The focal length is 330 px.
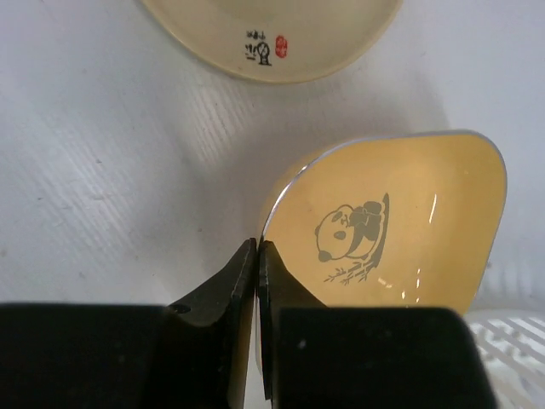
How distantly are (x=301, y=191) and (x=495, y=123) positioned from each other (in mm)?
160

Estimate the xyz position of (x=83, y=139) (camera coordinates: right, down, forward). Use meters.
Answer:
(-0.094, -0.035, 0.164)

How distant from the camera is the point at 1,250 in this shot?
168 mm

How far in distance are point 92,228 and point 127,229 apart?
0.017 meters

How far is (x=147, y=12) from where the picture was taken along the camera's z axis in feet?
0.513

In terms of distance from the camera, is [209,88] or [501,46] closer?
[209,88]

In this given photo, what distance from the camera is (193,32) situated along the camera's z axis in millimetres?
156

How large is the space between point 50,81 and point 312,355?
0.583 feet

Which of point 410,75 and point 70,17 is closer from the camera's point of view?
point 70,17

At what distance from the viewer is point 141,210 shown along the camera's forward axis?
18.2cm

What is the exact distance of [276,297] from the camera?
3.25 inches

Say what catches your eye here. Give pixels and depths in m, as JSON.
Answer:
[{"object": "yellow plate", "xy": [400, 222], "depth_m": 0.215}]

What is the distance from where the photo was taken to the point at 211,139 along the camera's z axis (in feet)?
0.596

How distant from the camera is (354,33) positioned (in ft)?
0.583

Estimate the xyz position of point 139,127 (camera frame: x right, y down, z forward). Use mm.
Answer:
(-68, -42, 170)

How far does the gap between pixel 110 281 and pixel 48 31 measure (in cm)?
12.7

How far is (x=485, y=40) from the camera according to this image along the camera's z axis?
21.2 cm
